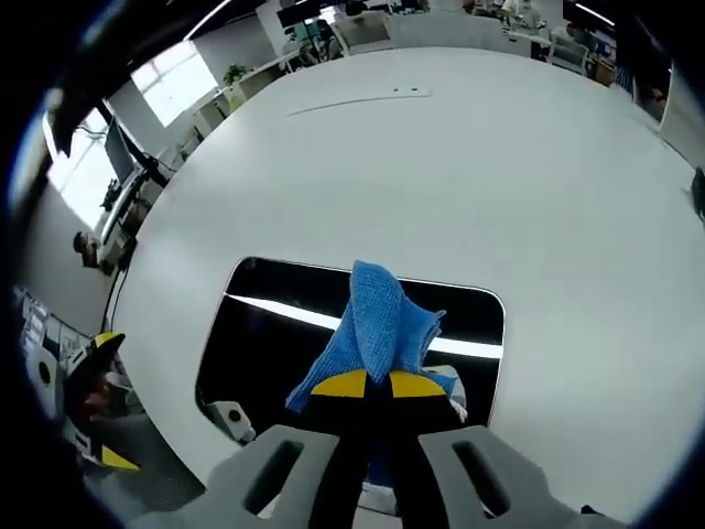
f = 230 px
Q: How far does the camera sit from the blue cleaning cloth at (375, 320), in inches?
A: 4.5 in.
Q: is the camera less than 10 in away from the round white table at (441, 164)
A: Yes.
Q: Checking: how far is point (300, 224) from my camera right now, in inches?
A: 8.4 in.
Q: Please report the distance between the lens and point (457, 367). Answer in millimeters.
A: 120 mm.
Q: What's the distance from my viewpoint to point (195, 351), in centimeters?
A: 18.0 cm.
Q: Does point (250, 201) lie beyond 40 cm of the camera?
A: No.
